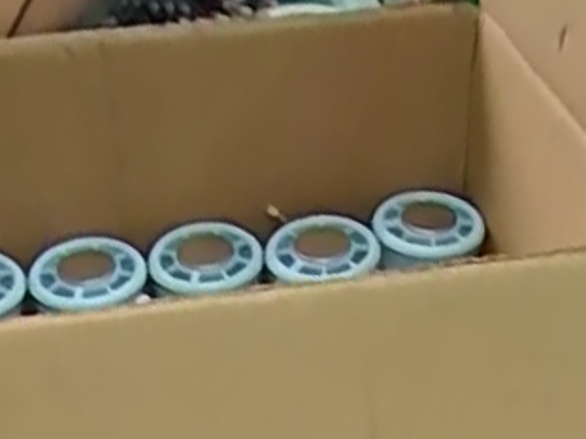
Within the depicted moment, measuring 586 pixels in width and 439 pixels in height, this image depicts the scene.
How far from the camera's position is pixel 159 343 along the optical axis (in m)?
0.36

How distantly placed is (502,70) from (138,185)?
197mm

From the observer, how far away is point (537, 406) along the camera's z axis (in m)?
0.35

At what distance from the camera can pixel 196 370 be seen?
1.176ft

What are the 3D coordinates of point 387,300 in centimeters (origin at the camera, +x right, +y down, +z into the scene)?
(3.0, 2.6, 36.1)

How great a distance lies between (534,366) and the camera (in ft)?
1.14

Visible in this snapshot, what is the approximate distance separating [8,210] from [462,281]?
0.33 metres

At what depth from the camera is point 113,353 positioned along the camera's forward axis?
35.8cm

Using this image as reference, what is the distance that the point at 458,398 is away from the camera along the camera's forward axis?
0.36 m

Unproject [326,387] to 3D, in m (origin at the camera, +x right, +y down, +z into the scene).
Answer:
(0.011, 0.054, 0.362)

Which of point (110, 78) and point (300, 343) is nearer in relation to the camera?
point (300, 343)

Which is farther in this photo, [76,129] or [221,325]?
[76,129]

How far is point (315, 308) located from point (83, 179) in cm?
26.8

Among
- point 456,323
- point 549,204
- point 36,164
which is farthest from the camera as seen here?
point 36,164

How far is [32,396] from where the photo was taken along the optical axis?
35.2 cm

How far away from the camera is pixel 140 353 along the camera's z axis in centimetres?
35.9

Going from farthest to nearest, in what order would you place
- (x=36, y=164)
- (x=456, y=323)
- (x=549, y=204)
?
1. (x=36, y=164)
2. (x=549, y=204)
3. (x=456, y=323)

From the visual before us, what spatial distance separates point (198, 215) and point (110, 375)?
237 mm

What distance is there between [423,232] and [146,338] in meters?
0.24

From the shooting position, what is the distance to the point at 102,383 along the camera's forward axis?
1.167 ft

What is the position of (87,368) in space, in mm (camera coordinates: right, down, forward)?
(-65, 47, 356)

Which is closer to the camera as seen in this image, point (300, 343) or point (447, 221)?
point (300, 343)

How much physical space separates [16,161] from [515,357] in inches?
13.19
